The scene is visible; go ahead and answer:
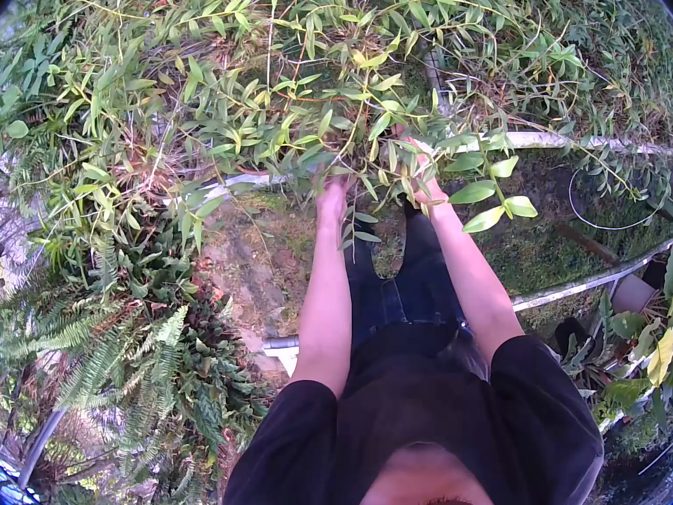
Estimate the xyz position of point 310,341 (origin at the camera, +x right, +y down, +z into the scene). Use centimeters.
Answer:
(-3.9, 13.5, 39.3)

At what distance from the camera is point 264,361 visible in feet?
5.439

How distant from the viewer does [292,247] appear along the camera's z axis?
4.421ft

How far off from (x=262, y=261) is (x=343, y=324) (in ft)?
3.416

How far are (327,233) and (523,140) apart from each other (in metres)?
0.592

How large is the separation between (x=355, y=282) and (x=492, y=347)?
1.174 ft

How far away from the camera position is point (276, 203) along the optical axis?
1.268 m

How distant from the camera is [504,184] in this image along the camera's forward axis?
45.21 inches

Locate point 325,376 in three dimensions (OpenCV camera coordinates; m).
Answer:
(-0.016, 0.180, 0.364)

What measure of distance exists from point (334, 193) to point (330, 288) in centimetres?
18.0

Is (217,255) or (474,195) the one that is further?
(217,255)

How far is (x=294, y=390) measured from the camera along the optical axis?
12.54 inches

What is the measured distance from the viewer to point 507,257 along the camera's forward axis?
1.415 metres

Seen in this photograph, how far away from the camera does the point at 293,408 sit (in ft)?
0.906

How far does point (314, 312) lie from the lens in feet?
1.386

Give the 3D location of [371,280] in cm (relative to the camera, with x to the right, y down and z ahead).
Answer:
(8.3, 6.7, 64.2)

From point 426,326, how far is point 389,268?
906 millimetres

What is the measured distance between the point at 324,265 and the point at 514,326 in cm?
33.6

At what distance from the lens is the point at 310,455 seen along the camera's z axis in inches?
8.19
